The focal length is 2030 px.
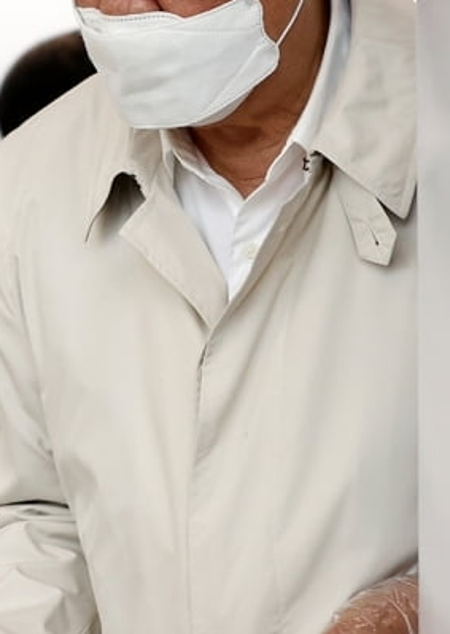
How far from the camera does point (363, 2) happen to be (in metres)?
1.86

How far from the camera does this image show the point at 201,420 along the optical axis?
177 centimetres

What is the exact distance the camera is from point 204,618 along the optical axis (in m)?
1.77

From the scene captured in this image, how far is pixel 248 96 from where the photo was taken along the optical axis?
1841 mm

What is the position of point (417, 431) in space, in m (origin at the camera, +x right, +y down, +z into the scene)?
(0.16, 0.10, 1.73)

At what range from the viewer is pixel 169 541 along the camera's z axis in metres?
1.78

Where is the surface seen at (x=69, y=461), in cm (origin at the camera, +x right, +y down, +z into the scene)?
(-14, 13, 185)

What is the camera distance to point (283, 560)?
1.74 metres

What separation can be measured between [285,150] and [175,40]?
0.46ft

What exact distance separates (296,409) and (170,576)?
0.60 ft

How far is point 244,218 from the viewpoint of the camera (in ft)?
6.09

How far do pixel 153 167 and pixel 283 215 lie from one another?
0.16 meters

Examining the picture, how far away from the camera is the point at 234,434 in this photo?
69.7 inches

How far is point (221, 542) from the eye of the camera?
176 centimetres

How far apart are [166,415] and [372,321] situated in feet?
0.66

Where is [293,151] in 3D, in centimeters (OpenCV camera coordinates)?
(6, -15, 181)

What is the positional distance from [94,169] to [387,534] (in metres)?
0.44

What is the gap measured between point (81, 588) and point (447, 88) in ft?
2.36
